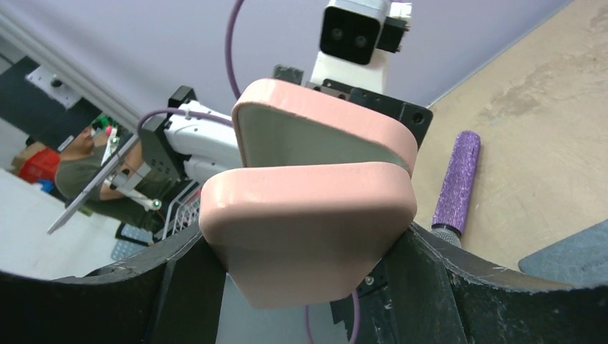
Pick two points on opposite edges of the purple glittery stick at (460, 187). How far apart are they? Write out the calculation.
Actual span ≈ 4.2 cm
Endpoints: (442, 184), (471, 190)
Span in pixels = √((471 - 442)² + (190 - 184)²) = 30 px
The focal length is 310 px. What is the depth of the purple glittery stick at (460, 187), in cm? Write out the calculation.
Distance from the camera = focal length × actual span / span in pixels = 310 × 4.2 / 30 = 43.4 cm
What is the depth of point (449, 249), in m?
0.09
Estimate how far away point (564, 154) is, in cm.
40.9
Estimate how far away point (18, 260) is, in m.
2.08
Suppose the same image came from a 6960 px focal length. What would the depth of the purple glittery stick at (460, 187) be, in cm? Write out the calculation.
Distance from the camera = focal length × actual span / span in pixels = 6960 × 4.2 / 30 = 974.4 cm
